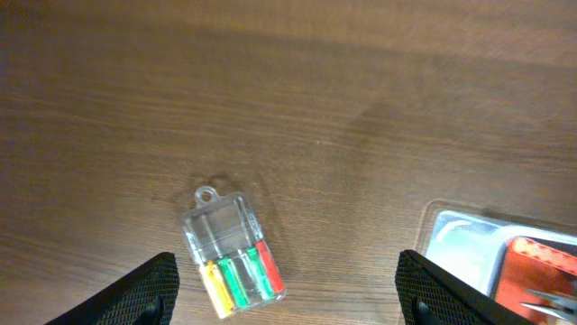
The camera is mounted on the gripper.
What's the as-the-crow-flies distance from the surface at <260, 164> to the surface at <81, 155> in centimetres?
18.2
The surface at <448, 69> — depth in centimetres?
28.9
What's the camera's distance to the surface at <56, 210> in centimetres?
29.9
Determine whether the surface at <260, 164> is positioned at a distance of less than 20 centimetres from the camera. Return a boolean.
false
